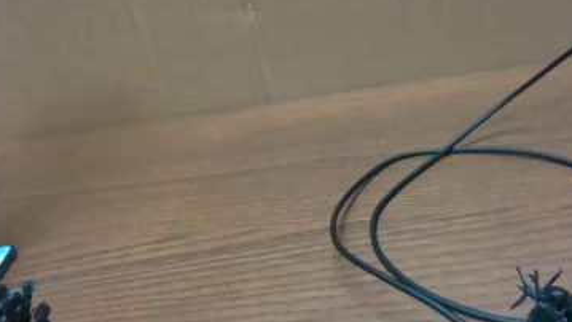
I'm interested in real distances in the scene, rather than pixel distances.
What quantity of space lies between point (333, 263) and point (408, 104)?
0.815 feet

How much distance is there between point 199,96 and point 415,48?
275 mm

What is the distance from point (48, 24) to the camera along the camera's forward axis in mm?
646

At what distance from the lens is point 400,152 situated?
18.93 inches

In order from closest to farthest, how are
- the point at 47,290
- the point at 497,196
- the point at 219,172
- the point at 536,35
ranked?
the point at 497,196 < the point at 47,290 < the point at 219,172 < the point at 536,35

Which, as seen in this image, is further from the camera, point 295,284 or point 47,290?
point 47,290

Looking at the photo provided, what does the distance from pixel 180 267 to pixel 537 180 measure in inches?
11.20

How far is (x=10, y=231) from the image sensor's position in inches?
20.63

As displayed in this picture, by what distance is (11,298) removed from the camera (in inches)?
3.54

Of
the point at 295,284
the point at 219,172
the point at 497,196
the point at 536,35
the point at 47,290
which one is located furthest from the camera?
the point at 536,35

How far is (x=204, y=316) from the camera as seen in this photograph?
361 mm

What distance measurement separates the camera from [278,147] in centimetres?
54.6

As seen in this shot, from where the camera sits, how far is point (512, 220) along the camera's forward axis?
370 millimetres

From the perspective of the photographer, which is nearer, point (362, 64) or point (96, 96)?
point (362, 64)

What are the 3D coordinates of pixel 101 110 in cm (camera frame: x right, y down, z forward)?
(-25.3, -6.9, 70.1)

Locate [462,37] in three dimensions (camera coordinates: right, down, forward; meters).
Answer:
(0.199, -0.140, 0.575)

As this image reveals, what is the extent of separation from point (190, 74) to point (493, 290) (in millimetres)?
454

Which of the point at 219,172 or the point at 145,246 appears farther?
the point at 219,172

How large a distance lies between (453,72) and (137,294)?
419 mm

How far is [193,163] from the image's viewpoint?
55.8cm

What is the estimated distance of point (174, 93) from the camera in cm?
66.9

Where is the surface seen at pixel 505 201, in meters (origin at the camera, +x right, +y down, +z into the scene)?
(0.163, 0.030, 0.388)

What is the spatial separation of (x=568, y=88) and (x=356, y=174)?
23.8 centimetres
